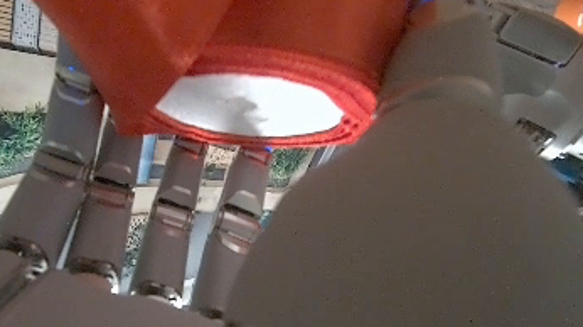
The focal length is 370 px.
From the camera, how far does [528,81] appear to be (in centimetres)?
33.1

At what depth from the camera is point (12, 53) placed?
427mm

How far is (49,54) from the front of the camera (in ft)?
1.536

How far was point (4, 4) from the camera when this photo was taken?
40.3cm

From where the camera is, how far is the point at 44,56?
0.462 m

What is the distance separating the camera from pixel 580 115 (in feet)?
1.074

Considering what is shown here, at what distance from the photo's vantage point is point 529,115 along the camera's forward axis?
0.338 m
